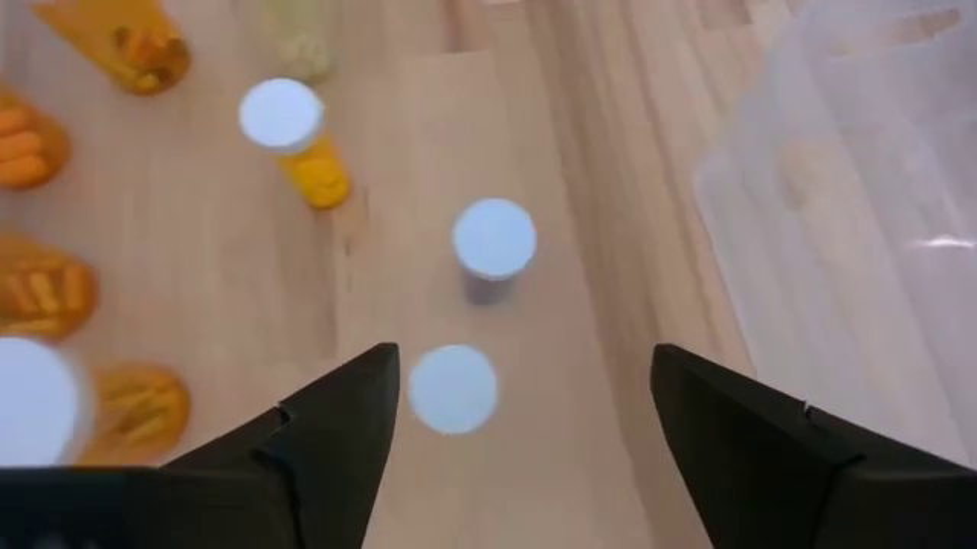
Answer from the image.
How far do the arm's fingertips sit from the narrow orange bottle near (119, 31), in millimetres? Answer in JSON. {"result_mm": 225}
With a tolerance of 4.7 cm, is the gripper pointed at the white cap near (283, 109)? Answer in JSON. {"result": false}
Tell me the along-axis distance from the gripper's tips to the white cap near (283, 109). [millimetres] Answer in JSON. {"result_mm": 81}
